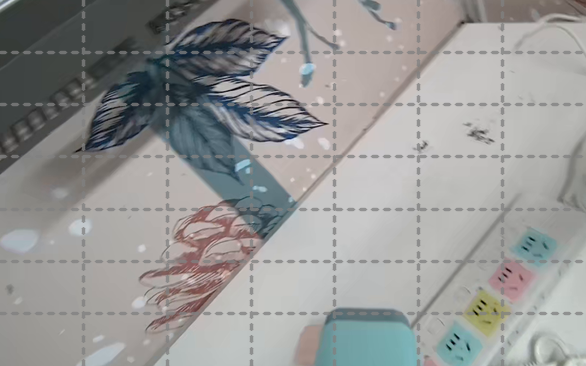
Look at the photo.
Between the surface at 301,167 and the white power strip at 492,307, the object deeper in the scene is the surface at 301,167.
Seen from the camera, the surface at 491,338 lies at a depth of 0.309 meters.
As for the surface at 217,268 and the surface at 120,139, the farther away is the surface at 217,268.
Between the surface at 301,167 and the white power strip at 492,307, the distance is 0.433 meters.
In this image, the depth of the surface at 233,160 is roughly 0.637 meters.
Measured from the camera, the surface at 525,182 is 0.418 meters away.
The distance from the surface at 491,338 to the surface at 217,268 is 0.475 meters.
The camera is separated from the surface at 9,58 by 0.436 meters.
